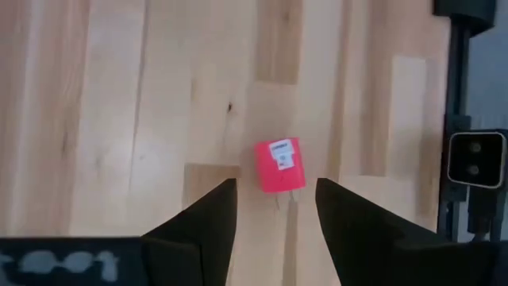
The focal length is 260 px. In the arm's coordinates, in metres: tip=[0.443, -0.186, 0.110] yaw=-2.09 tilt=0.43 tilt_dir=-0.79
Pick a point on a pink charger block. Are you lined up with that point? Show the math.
Pink charger block: pixel (279, 165)
Going straight down, the gripper lands at: (252, 176)
Error right in the image ≈ 0.016 m
Error up in the image ≈ 0.009 m
Image right, in the arm's axes = (cos(yaw), sin(yaw)) = (cos(-2.09), sin(-2.09)) = (-0.496, -0.868)
Image up, in the arm's axes = (-sin(yaw), cos(yaw)) = (0.868, -0.496)
Move = error right · image right + error up · image up = 0.016 · (-0.496, -0.868) + 0.009 · (0.868, -0.496) = (0.000, -0.018) m
Target = tip + move = (0.443, -0.186) + (0.000, -0.018) = (0.443, -0.204) m
Distance to move = √(0.000² + (-0.018)²) = 0.018 m
Lined up (within 0.02 m)? 0.018 < 0.02, so yes
